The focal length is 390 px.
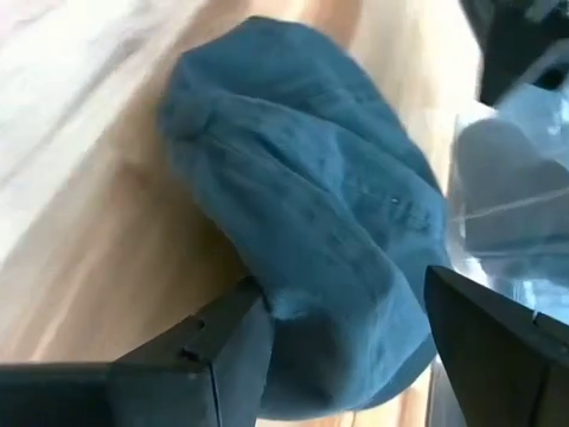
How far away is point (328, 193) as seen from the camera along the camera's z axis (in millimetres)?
121

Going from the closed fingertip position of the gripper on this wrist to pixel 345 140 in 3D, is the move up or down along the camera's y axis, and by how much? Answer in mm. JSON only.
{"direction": "up", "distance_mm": 46}

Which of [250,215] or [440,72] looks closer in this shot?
[250,215]

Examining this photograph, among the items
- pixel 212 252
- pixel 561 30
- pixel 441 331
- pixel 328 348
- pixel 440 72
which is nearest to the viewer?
pixel 441 331

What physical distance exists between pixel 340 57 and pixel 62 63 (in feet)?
0.339

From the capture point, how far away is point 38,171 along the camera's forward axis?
0.397ft

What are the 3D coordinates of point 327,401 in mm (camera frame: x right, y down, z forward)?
(13, 58, 116)

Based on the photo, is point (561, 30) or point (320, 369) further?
point (561, 30)

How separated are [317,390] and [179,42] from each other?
0.146 meters

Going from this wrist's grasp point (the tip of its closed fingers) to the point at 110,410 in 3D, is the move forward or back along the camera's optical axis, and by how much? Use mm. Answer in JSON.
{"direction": "back", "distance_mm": 71}

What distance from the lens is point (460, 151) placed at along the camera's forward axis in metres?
0.359

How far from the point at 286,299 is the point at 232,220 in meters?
0.027

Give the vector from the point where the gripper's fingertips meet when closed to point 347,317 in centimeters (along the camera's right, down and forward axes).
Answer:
(-0.3, 1.1, 0.2)

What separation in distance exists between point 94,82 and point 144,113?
0.019 m

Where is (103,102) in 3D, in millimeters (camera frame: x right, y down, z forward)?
(-62, -38, 139)

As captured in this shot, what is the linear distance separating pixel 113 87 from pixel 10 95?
3.2cm

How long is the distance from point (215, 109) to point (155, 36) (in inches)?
2.37

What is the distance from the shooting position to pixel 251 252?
0.361 feet

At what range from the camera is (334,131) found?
13.9 cm

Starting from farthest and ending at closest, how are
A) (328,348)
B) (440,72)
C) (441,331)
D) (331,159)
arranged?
1. (440,72)
2. (331,159)
3. (328,348)
4. (441,331)

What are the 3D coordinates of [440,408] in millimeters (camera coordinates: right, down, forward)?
(109, 137, 257)

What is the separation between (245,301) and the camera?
0.260 feet

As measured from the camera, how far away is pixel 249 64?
143mm

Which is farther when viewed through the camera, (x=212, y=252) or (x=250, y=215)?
(x=212, y=252)

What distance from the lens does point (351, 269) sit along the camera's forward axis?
0.369ft

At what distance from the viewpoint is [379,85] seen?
0.971ft

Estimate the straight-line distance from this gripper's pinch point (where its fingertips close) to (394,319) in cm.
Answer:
2.5
